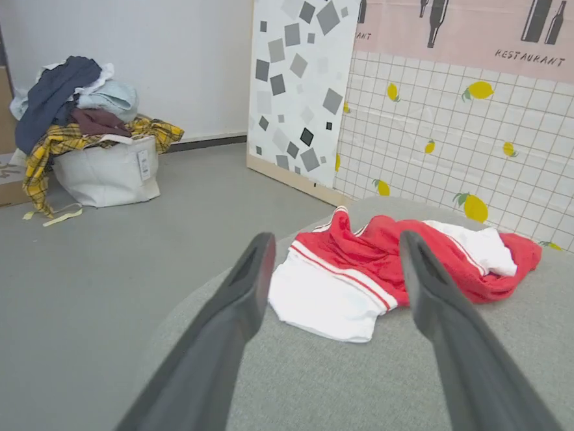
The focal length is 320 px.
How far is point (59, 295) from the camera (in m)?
0.801
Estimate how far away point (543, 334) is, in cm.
31.3
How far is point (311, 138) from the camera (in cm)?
136.2
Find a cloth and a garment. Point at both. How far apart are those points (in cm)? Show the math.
Cloth: at (74, 75), depth ≈ 100.3 cm
Garment: at (97, 122), depth ≈ 101.6 cm
Offset in the image plane ≈ 16.9 cm
Depth offset = 101.6 - 100.3 = 1.3 cm
Total distance = sqrt(offset in the image plane^2 + depth offset^2) = sqrt(16.9^2 + 1.3^2) = 16.9 cm
